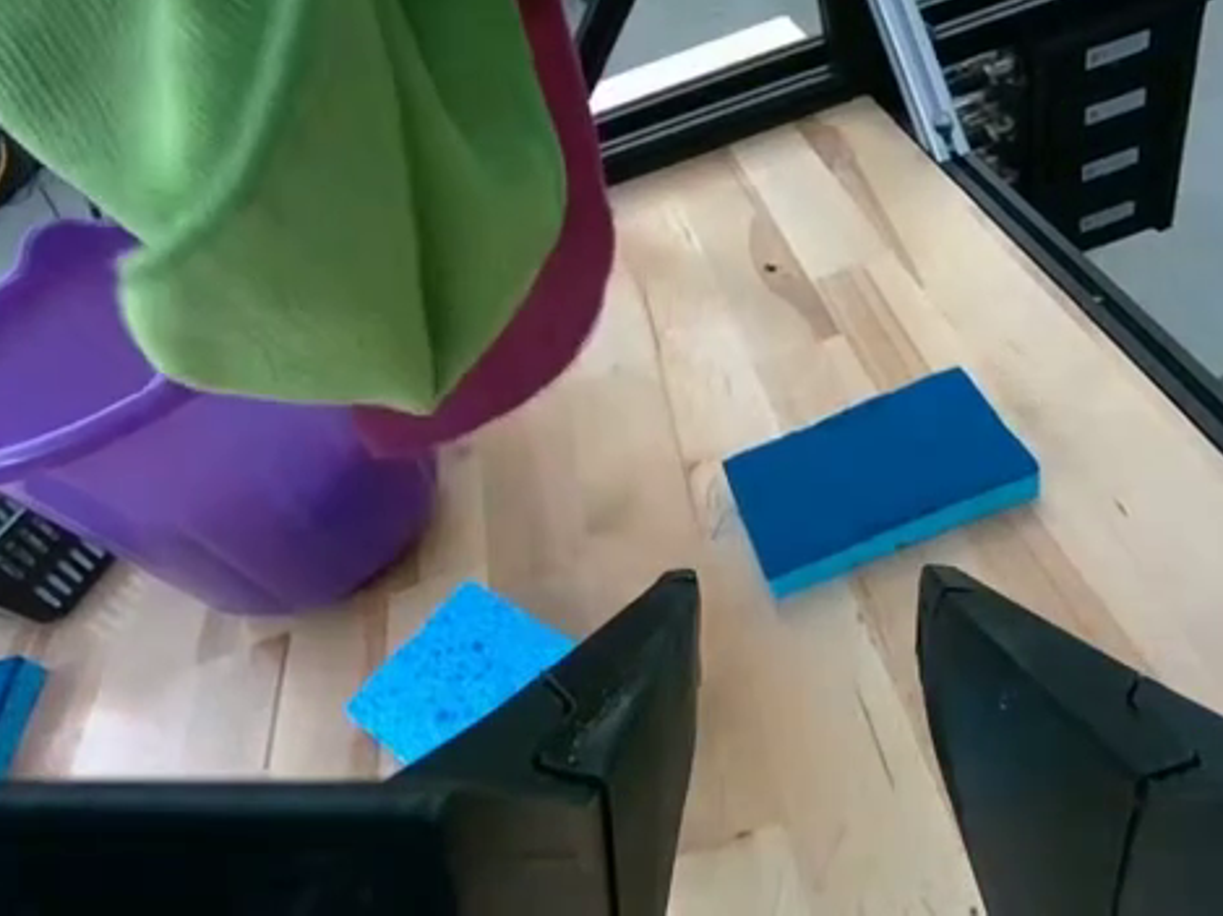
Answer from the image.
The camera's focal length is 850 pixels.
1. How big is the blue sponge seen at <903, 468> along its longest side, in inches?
I'd guess 4.0 inches.
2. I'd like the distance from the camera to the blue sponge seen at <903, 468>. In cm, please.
Close to 31.2 centimetres.
